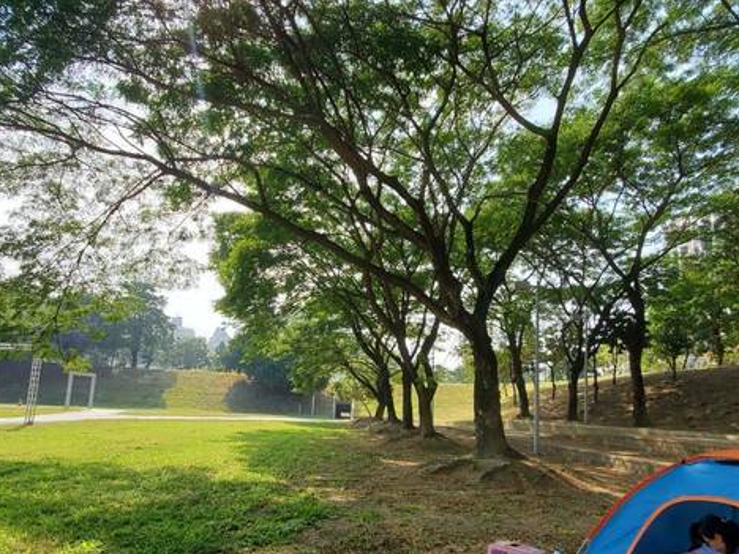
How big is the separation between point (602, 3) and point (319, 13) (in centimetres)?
412

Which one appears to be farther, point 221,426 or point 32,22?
point 221,426

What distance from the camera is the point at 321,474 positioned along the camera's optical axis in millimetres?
9320

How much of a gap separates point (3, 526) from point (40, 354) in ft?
18.9

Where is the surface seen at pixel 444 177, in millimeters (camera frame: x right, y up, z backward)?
(1563, 2015, -10940)

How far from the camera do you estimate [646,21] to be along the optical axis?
824 centimetres

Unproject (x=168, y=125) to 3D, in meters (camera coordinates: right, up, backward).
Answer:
(-3.28, 2.41, -8.47)

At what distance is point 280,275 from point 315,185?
18.9ft

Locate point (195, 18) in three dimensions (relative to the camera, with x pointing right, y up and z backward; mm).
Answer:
(-2268, 3304, -6880)

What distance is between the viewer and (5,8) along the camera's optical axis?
18.8 feet

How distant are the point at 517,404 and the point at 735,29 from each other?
22403 millimetres

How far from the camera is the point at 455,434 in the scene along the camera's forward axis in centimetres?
1994

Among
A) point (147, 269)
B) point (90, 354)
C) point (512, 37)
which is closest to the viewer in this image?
point (512, 37)

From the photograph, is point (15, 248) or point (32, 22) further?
point (15, 248)

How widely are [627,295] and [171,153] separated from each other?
43.8 ft

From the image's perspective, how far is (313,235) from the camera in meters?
8.79

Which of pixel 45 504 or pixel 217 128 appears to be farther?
pixel 217 128

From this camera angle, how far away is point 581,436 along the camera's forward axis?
1548 cm

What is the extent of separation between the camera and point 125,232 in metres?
10.9

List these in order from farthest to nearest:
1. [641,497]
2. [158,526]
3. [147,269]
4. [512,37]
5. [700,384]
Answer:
[700,384], [147,269], [512,37], [158,526], [641,497]

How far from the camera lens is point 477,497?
23.8 ft

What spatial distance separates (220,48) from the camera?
24.2 ft

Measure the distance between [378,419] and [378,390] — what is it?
3.11 meters
